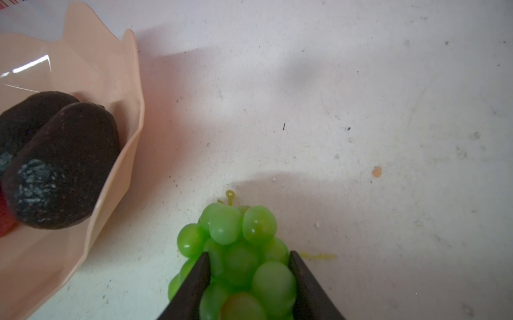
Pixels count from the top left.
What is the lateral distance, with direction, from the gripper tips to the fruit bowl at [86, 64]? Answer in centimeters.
Left 16.1 centimeters
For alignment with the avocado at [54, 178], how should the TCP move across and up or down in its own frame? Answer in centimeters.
Left 12.6 centimeters, up 2.3 centimeters
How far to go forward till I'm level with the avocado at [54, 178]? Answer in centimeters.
Around 4.0 centimeters
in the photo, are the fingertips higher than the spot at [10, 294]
Yes
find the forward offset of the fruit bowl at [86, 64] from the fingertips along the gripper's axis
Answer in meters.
Around 0.144 meters
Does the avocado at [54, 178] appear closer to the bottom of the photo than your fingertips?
No
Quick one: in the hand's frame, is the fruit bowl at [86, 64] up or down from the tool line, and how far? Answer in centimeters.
Up 8.5 centimeters
